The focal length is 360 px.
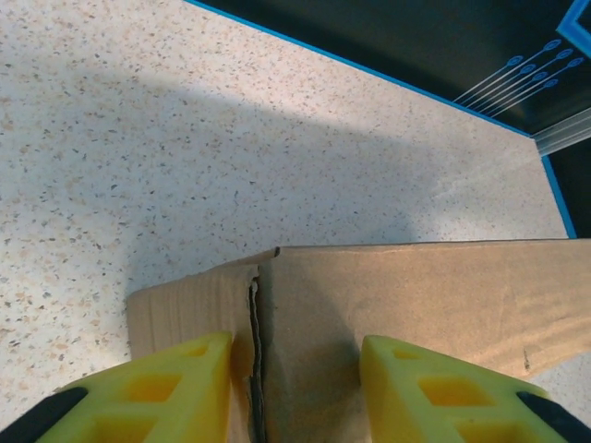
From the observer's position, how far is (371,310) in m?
0.10

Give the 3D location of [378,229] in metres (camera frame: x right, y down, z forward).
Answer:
(0.082, 0.008, 0.356)

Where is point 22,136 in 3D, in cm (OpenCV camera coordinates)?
(-16.2, -5.0, 21.1)

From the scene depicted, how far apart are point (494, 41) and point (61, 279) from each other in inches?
20.30

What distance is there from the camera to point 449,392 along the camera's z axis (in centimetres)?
7.0

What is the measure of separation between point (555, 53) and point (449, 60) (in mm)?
148

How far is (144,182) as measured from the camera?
0.795 ft

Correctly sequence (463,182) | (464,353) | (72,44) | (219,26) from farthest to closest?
(463,182) > (219,26) > (72,44) > (464,353)

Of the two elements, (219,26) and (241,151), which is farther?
(219,26)

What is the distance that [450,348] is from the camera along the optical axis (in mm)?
121

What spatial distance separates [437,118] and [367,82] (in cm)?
12.8

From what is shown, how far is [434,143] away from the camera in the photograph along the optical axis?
1.523ft

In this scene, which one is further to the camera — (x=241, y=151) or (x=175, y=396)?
(x=241, y=151)

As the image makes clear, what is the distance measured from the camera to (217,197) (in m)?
0.27

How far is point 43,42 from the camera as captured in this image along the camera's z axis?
0.23 m

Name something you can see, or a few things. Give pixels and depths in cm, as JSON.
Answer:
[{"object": "box", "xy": [416, 286], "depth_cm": 12.0}]

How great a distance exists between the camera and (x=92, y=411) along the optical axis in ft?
0.19
